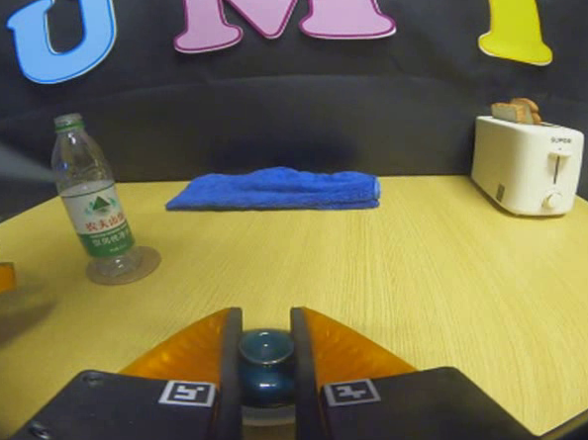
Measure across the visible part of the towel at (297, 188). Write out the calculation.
Actual size ~ 39.0 cm
Endpoints: (182, 190), (380, 188)
Apparent size = sqrt((380 - 182)**2 + (190 - 188)**2) = 198 px
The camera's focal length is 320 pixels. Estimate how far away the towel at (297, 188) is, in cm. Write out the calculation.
Distance = focal length * actual size / apparent size = 320 * 39.0 / 198 = 63.0 cm
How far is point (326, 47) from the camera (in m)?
0.501
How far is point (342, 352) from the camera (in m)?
0.098
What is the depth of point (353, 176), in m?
0.606
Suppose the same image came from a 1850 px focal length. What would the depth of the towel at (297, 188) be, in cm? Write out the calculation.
Distance = focal length * actual size / apparent size = 1850 * 39.0 / 198 = 364.4 cm
